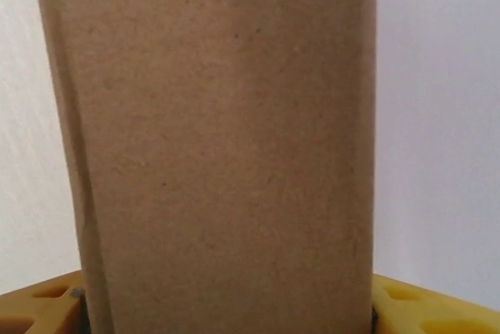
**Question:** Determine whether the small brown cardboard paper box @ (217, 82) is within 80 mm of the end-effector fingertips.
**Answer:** Yes

